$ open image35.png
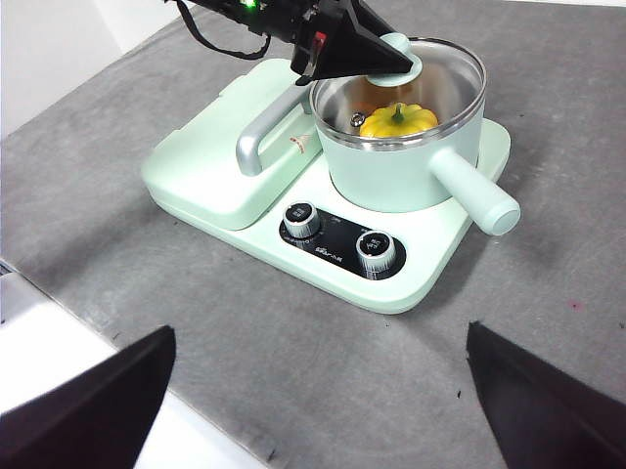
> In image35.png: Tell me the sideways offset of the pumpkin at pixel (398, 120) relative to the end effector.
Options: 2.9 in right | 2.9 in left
2.9 in right
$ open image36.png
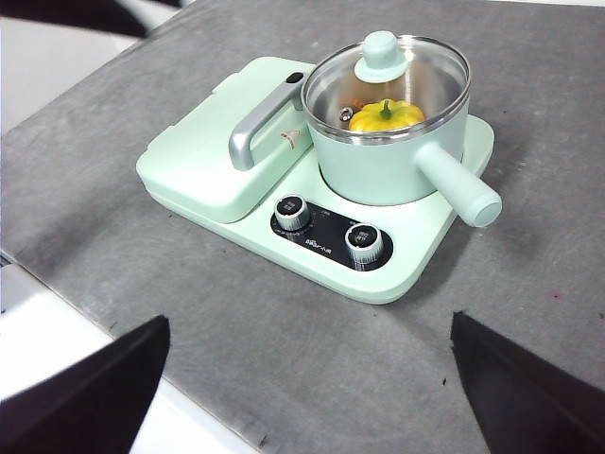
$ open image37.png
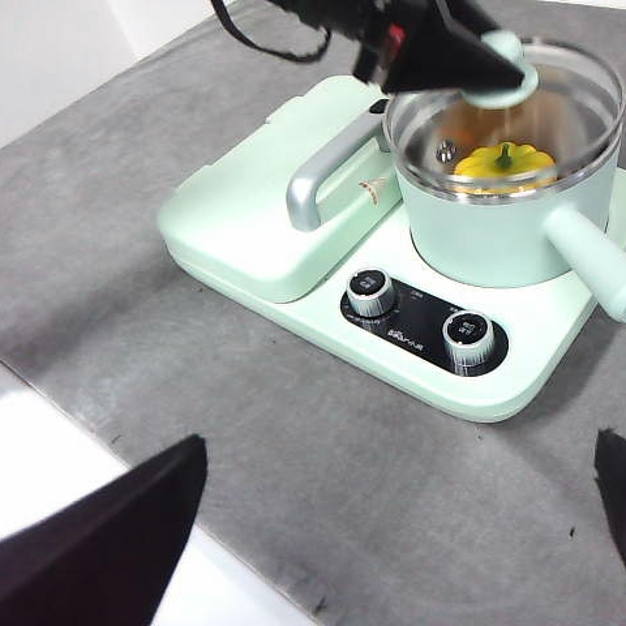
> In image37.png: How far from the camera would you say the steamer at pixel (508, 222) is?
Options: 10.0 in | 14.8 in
14.8 in
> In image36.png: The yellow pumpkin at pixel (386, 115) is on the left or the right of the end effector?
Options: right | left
right
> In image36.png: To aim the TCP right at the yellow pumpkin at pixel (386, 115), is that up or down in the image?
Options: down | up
up
